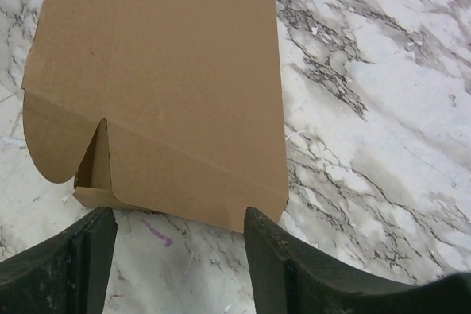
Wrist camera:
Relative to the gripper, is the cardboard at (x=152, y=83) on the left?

yes

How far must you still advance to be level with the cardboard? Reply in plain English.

Roughly 41 mm ahead of the tips.

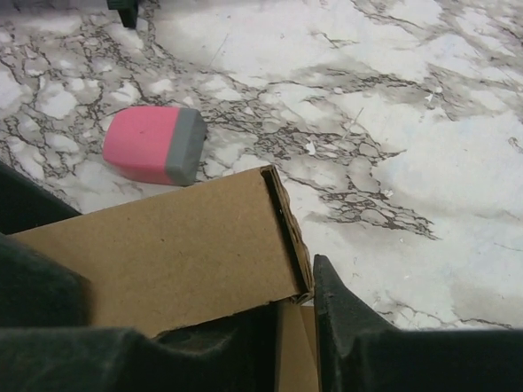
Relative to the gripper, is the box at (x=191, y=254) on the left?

yes

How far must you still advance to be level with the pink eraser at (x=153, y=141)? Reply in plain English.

Roughly 91 mm ahead of the tips.

